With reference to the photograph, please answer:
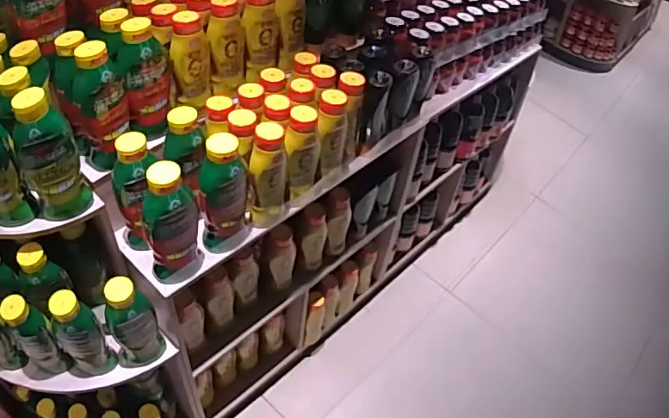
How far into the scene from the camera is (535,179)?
99.76 inches

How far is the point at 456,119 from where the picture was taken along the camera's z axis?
5.372ft

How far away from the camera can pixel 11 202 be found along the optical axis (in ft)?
2.508

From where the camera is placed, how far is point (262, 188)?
972 millimetres

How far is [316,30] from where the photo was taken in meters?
1.195

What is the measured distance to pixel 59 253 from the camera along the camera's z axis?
88.5 cm

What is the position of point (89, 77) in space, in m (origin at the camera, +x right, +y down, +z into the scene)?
(-0.381, -0.222, 0.767)

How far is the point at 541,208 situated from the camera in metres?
2.359

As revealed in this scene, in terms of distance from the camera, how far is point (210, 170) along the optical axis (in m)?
0.865

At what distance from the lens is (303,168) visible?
104.4cm
